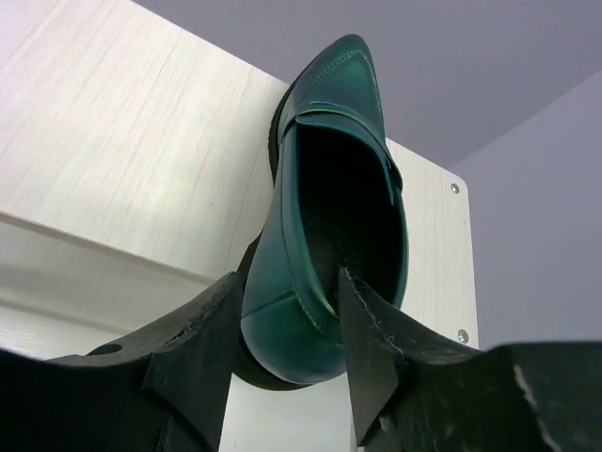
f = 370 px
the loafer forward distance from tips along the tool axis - 8.5 centimetres
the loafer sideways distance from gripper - Right by 2.7 centimetres
